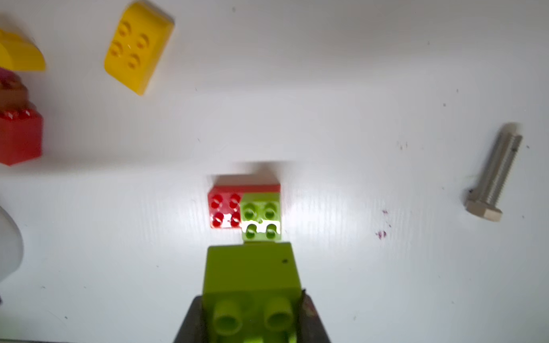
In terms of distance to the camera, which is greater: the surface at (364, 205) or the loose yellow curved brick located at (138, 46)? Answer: The surface at (364, 205).
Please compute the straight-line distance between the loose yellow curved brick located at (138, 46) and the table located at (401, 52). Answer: 0.207 m.
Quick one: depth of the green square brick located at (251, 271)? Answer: 0.090 m.
